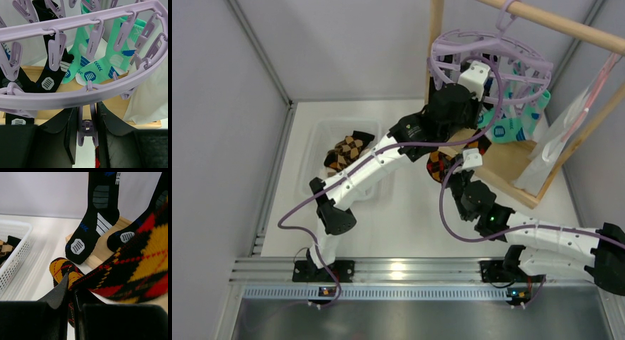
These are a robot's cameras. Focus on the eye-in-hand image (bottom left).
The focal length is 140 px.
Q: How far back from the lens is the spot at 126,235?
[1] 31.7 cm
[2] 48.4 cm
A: 2
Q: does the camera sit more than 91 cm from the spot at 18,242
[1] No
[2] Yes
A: 1
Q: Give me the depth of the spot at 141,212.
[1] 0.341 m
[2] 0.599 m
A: 2
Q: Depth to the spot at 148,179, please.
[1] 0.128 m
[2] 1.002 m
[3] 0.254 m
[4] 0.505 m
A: 4
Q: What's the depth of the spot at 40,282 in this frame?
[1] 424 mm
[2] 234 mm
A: 1
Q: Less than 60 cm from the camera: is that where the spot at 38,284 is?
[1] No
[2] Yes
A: 2
